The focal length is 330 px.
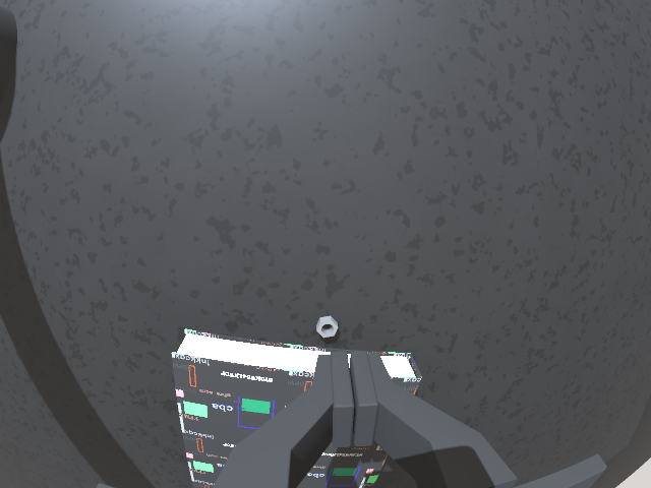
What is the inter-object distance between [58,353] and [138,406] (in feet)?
0.23

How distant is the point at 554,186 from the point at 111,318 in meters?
0.27

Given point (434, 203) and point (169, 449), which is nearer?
point (434, 203)

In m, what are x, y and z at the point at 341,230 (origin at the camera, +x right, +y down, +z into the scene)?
(0.007, -0.006, 0.153)

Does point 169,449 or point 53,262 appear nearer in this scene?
point 53,262

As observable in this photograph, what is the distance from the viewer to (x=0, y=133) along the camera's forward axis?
0.393ft

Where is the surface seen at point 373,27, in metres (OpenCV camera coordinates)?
(0.022, -0.099, 0.126)

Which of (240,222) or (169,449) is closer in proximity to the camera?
(240,222)

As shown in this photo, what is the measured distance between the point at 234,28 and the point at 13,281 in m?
0.21

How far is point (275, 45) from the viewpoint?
0.13 m

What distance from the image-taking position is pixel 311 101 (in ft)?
0.44

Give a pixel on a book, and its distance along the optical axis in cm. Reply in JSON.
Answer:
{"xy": [254, 390], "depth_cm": 15.0}

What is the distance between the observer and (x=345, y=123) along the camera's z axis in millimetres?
139

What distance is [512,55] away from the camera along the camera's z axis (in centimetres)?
13.2

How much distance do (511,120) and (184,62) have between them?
163 millimetres

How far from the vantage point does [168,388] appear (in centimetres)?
17.5

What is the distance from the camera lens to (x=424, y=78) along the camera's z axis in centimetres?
13.5

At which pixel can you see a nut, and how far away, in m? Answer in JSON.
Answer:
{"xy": [330, 330], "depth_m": 0.166}

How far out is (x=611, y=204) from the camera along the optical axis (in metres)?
0.16
